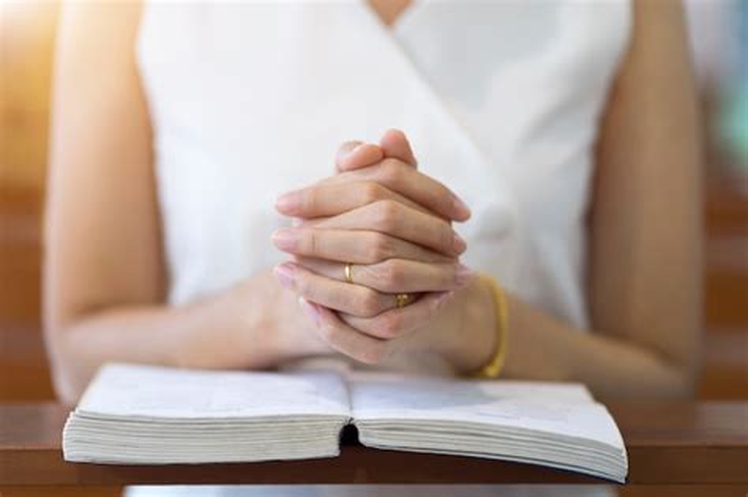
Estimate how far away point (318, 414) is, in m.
0.870
